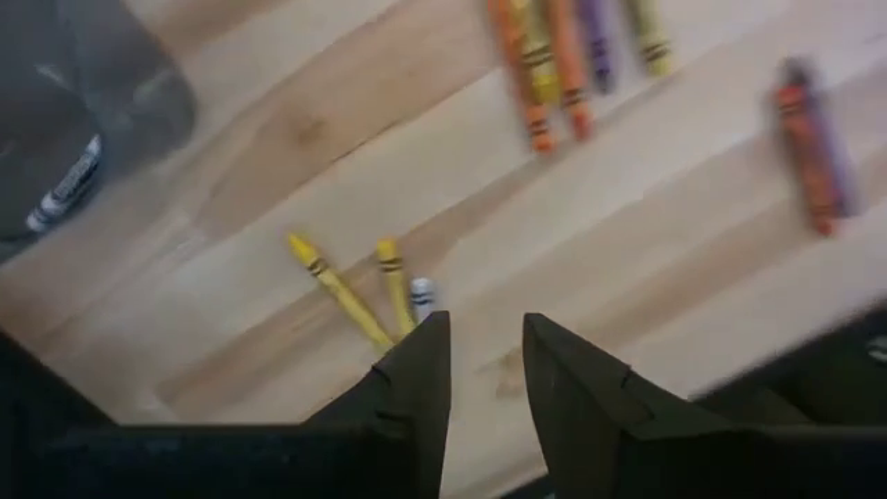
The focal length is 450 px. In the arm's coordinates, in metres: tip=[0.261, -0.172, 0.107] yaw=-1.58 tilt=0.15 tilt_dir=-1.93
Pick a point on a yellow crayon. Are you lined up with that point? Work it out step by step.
Yellow crayon: pixel (306, 254)
Spot straight below the gripper: (436, 202)
Offset right in the picture ≈ -0.063 m
Offset up in the picture ≈ -0.023 m
Picture right, in the arm's axes = (cos(yaw), sin(yaw)) = (cos(-1.58), sin(-1.58)) = (-0.009, -1.000)
Picture up, in the arm's axes = (-sin(yaw), cos(yaw)) = (1.000, -0.009)
Move = offset right × picture right + offset up × picture up = -0.063 × (-0.009, -1.000) + (-0.023) × (1.000, -0.009) = (-0.022, 0.063) m
New position = tip + move = (0.261, -0.172) + (-0.022, 0.063) = (0.239, -0.109) m
Distance to move = √((-0.022)² + 0.063²) = 0.067 m
Lined up (within 0.02 m)? 0.067 ≥ 0.02, so no
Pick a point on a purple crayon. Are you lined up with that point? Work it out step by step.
Purple crayon: pixel (592, 33)
Spot straight below the gripper: (436, 202)
Offset right in the picture ≈ 0.065 m
Offset up in the picture ≈ 0.073 m
Picture right, in the arm's axes = (cos(yaw), sin(yaw)) = (cos(-1.58), sin(-1.58)) = (-0.009, -1.000)
Picture up, in the arm's axes = (-sin(yaw), cos(yaw)) = (1.000, -0.009)
Move = offset right × picture right + offset up × picture up = 0.065 × (-0.009, -1.000) + 0.073 × (1.000, -0.009) = (0.072, -0.066) m
New position = tip + move = (0.261, -0.172) + (0.072, -0.066) = (0.333, -0.238) m
Distance to move = √(0.072² + (-0.066)²) = 0.098 m
Lined up (within 0.02 m)? 0.098 ≥ 0.02, so no
